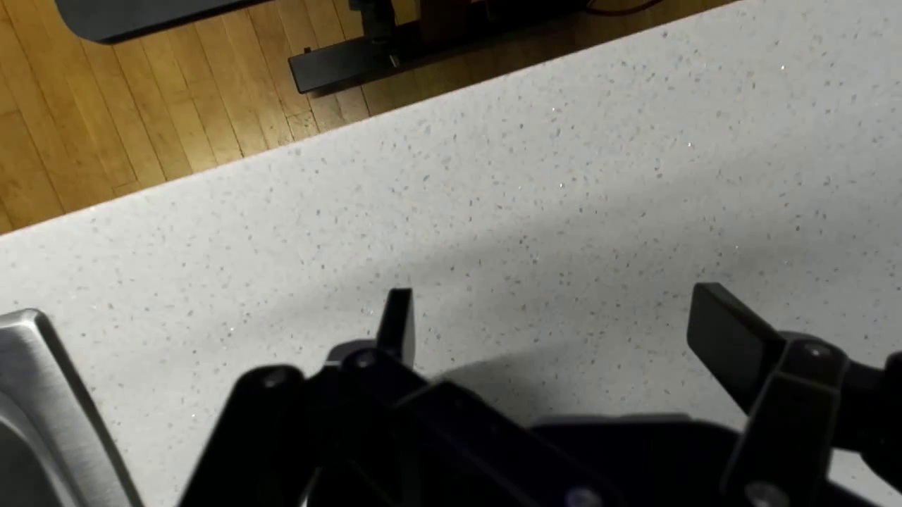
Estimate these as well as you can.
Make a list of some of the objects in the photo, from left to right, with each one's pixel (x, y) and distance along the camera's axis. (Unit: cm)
1. stainless steel sink: [56, 450]; 31.1 cm
2. black metal stand: [382, 53]; 102.7 cm

